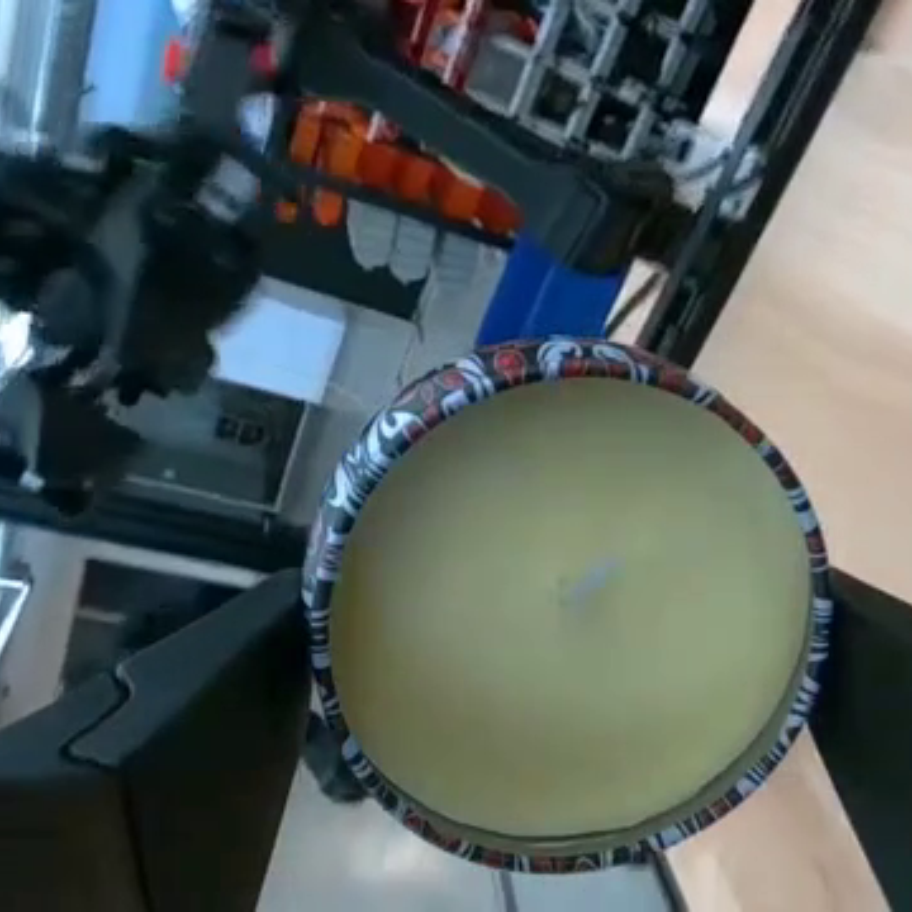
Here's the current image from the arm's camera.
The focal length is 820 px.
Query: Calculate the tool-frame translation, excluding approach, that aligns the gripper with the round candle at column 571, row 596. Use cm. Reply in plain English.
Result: The move is 0.2 cm right and 0.7 cm up.
